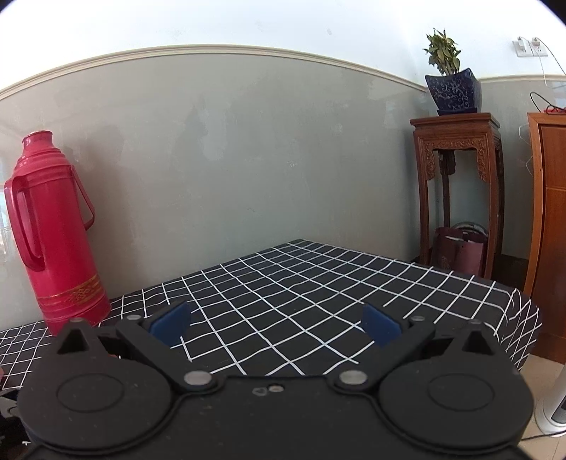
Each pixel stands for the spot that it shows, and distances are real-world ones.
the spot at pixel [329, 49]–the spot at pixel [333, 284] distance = 78.3 centimetres
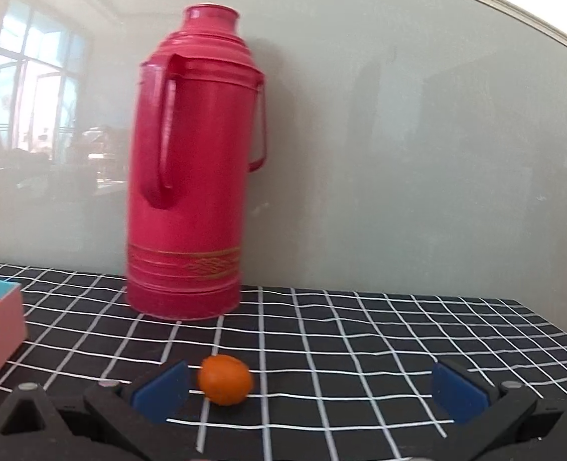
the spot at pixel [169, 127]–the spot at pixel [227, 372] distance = 22.8 centimetres
